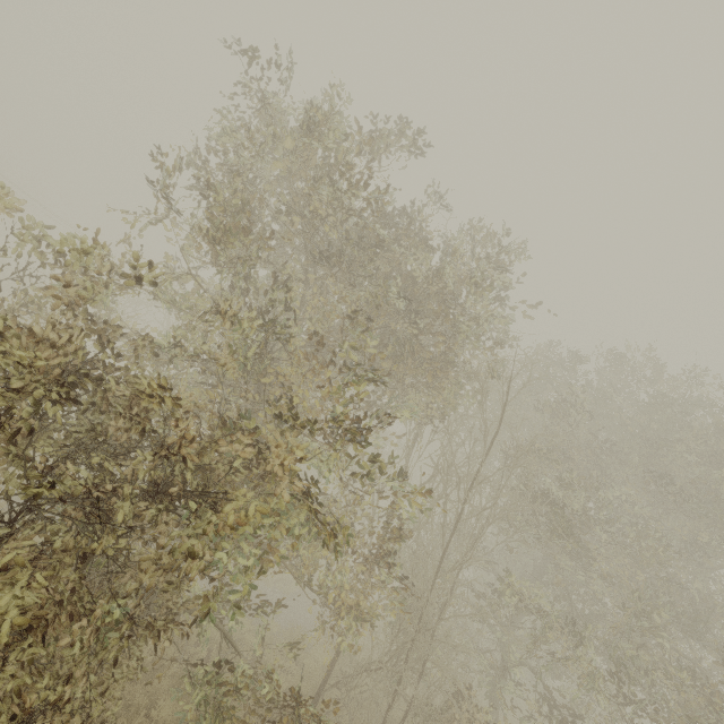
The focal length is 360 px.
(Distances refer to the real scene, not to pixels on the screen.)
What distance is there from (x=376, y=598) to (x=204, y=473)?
88.5 ft

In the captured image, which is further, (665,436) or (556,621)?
(665,436)

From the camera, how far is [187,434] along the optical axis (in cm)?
326

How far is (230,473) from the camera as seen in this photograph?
4.23m

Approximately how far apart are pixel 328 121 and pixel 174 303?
12.2ft

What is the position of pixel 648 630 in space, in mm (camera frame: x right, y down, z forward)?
(7996, 7491, 10094)

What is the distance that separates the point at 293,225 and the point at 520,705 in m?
27.1

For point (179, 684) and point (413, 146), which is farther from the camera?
point (179, 684)

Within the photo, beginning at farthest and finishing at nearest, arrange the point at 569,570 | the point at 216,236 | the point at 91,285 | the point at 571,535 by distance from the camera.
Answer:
the point at 569,570 → the point at 571,535 → the point at 216,236 → the point at 91,285

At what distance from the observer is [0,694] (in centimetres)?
470

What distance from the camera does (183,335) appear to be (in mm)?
6355

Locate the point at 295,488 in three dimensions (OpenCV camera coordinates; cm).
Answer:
(-65, 124, 356)

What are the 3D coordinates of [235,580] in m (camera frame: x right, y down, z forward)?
(-1.39, 2.41, 3.98)

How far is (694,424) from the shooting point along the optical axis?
1140 centimetres

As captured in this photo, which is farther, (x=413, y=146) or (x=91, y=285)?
(x=413, y=146)

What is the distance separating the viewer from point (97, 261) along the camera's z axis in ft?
11.4

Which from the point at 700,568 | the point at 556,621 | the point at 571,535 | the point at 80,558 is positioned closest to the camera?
the point at 80,558

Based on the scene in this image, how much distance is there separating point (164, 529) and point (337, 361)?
7678mm

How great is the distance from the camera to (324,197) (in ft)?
18.9

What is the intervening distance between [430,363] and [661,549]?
863 cm

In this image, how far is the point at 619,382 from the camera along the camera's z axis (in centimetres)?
1477

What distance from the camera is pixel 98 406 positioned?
4215 millimetres

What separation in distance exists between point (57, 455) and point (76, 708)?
2488 millimetres
